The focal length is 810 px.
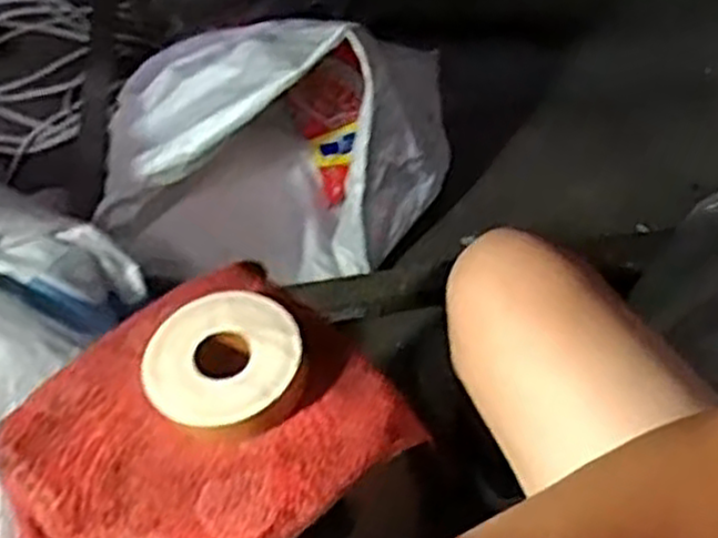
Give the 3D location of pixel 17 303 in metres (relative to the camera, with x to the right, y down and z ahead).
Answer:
(-0.268, 0.031, 0.729)

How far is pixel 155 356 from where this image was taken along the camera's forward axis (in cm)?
57.0

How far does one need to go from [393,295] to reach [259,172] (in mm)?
274

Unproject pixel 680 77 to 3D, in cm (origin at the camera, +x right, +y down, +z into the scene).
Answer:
(57.4, -34.6, 139.4)

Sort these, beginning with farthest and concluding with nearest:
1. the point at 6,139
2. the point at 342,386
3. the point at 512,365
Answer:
the point at 6,139, the point at 342,386, the point at 512,365

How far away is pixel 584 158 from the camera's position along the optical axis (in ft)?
3.96

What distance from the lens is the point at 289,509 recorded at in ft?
1.72

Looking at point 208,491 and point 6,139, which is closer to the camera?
point 208,491

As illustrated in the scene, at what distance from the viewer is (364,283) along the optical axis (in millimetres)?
989

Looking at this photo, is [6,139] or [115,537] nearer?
[115,537]

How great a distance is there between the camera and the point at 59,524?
1.776 ft

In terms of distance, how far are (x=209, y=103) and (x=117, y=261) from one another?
0.21 m

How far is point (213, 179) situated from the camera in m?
1.10

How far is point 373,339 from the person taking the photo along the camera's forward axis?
0.98m

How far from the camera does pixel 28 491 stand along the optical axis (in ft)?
1.84

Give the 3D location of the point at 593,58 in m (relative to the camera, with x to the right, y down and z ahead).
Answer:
(0.427, -0.383, 1.449)

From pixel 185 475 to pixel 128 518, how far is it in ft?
0.14

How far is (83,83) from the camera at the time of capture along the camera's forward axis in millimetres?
1335

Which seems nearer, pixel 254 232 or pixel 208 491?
pixel 208 491

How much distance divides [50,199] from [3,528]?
62.7 centimetres

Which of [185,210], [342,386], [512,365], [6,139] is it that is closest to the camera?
[512,365]

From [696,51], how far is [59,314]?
1.10 meters

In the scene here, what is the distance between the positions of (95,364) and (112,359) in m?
0.01
